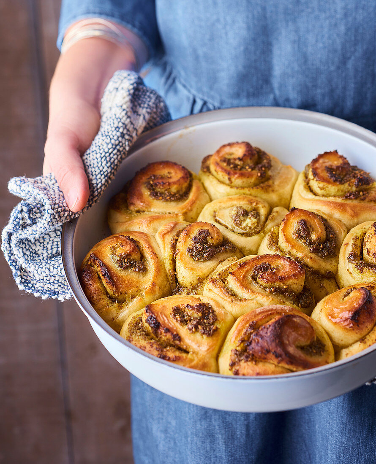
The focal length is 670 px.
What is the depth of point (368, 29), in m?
0.654
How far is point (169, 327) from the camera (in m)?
0.520
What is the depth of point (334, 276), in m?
0.580
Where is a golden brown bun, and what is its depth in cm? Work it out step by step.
Position in the image: (274, 343)
Edges: (222, 348), (328, 338)
Size in the image = √((328 − 222)² + (348 − 338)²) = 106 px
Physical size ≈ 8.0 cm
Depth = focal length × physical size / size in the image = 670 × 8.0 / 106 = 50.6 cm
